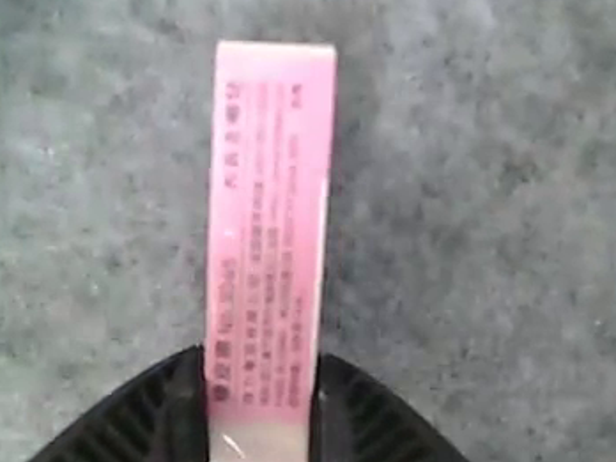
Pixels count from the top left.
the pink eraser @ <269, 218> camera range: 111mm
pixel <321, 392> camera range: 115mm
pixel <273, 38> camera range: 117mm
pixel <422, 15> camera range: 117mm
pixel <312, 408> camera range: 117mm
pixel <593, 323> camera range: 122mm
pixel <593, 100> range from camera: 118mm
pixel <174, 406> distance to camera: 110mm
